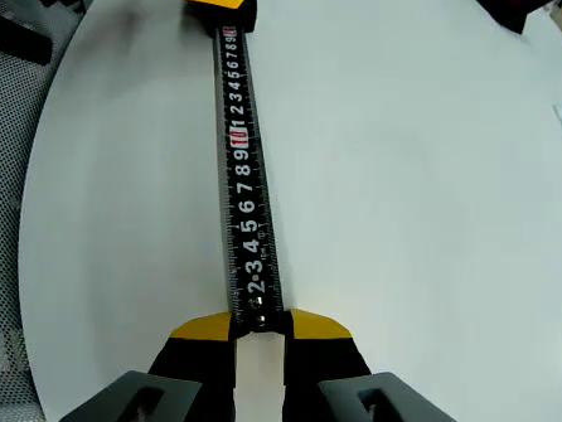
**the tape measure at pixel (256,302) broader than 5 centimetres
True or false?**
false

